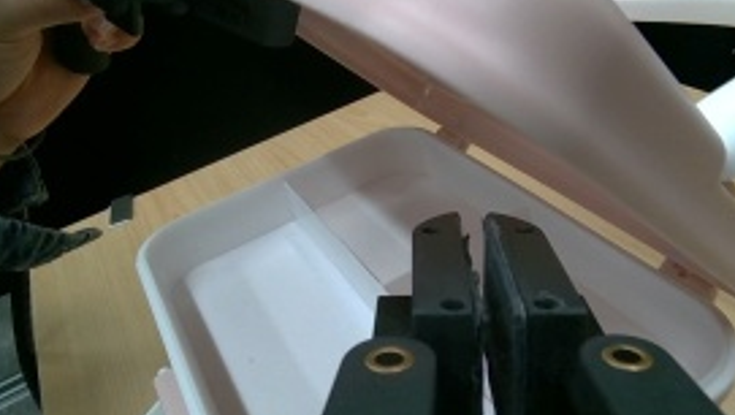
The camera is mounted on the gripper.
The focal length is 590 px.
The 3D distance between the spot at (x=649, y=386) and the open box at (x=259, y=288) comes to 23.2 cm.
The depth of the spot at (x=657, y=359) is 6.5 cm.
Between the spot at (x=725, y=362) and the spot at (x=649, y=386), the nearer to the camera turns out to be the spot at (x=649, y=386).
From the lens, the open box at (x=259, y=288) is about 27.7 cm away.
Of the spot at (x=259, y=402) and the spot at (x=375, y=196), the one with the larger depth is the spot at (x=375, y=196).
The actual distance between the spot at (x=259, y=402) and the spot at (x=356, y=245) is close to 9.0 cm.
